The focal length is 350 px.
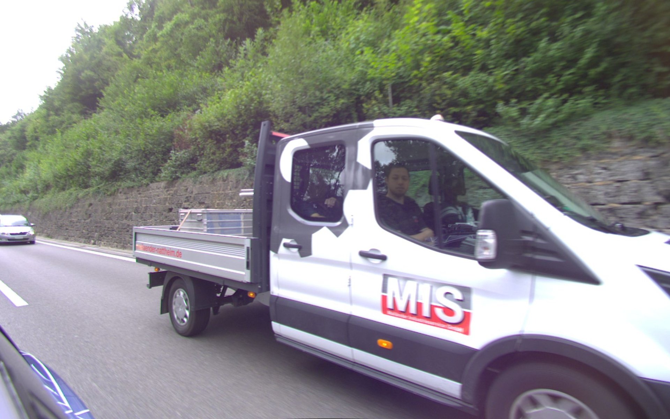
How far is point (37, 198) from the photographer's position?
100 ft

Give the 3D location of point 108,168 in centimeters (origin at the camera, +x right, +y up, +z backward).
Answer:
(-1136, 200, -1785)

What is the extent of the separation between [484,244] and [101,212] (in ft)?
67.5

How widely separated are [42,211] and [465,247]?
33.3 meters

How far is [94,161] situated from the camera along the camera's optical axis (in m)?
20.8

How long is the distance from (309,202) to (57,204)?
2911 centimetres

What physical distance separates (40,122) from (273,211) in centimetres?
7052

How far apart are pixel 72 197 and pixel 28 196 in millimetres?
17927

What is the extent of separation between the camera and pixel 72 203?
22073mm

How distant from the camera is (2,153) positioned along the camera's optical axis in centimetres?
6698

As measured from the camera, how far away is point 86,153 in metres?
21.7

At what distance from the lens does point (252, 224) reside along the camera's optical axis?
11.0ft

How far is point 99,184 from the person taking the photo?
758 inches

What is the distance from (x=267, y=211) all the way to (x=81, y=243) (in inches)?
794

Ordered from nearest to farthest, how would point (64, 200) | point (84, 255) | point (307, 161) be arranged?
point (307, 161) → point (84, 255) → point (64, 200)

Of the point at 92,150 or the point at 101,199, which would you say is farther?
the point at 92,150

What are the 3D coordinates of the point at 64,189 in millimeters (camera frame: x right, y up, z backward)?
(-19074, 1315, -25043)

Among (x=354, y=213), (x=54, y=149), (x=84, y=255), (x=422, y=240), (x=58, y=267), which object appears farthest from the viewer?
(x=54, y=149)

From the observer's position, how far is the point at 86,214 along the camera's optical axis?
19852 millimetres

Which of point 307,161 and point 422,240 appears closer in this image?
point 422,240

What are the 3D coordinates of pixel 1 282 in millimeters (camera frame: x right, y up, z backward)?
(-7568, -1678, -8038)

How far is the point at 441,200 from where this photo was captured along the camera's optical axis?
13.0ft

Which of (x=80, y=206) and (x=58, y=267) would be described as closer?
(x=58, y=267)
